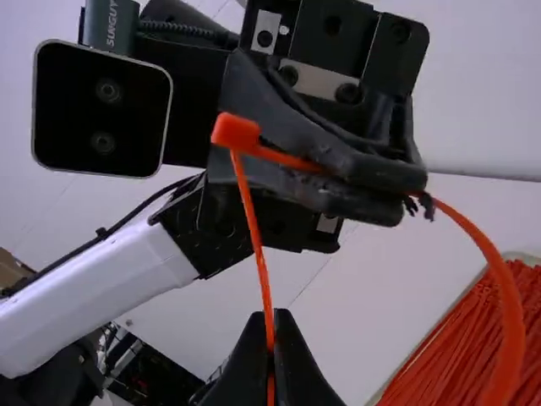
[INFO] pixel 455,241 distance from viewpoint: 583mm
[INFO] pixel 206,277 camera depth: 230mm
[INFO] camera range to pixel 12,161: 708mm
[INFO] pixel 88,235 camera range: 760mm
